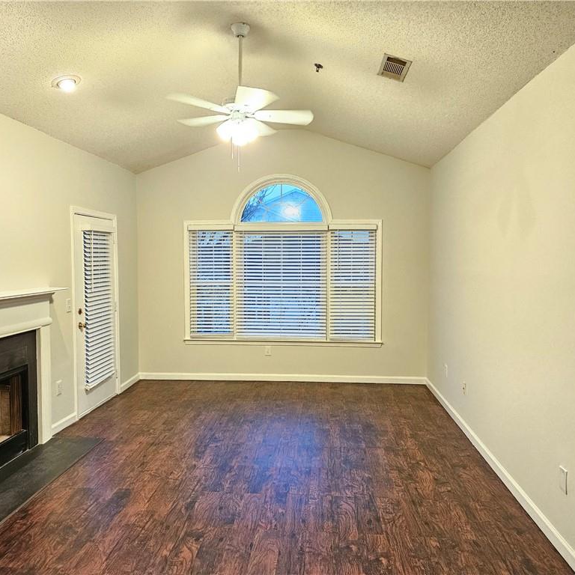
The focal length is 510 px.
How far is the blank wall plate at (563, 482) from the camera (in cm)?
270.3
